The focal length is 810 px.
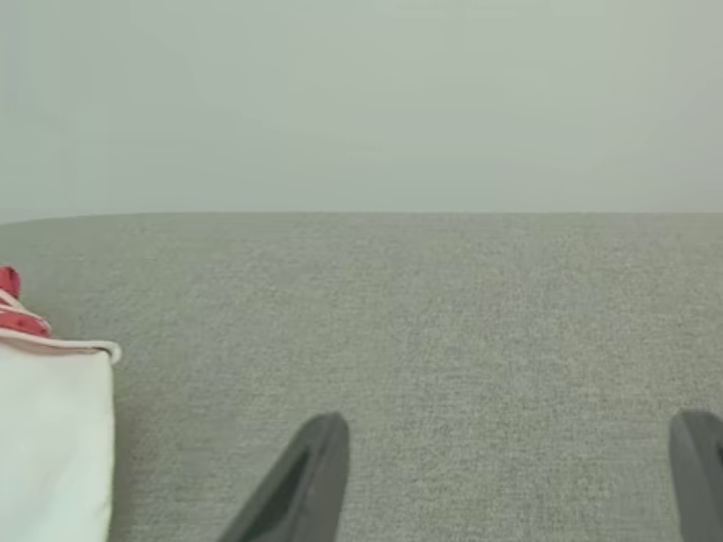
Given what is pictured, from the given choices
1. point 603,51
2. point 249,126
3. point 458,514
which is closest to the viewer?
point 458,514

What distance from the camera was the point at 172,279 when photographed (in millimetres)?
384

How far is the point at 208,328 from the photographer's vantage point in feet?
1.09

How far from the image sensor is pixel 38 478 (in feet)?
0.73

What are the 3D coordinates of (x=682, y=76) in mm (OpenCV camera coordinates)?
(221, -134, 551)

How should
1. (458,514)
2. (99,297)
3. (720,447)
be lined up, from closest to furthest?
(720,447) → (458,514) → (99,297)

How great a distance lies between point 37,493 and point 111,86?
0.46 m

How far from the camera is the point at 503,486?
22.3 centimetres

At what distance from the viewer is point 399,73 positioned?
58.9cm

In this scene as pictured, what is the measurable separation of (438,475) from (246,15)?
1.443 feet

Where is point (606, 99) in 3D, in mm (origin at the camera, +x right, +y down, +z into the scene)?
(172, -120, 567)

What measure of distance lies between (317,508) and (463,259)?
0.943 feet

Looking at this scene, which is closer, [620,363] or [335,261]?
[620,363]

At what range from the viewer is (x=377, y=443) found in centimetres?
24.9

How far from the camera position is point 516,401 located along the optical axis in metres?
0.26

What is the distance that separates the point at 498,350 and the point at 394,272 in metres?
0.09

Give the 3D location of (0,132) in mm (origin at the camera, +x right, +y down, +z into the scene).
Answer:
(-260, -97, 663)

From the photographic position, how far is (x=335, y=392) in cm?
27.8

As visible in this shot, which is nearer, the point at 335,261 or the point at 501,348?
the point at 501,348

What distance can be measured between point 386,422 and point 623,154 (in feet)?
1.28

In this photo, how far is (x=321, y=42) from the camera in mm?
591

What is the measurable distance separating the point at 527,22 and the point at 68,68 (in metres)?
0.32

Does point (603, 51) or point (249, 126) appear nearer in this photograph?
point (603, 51)
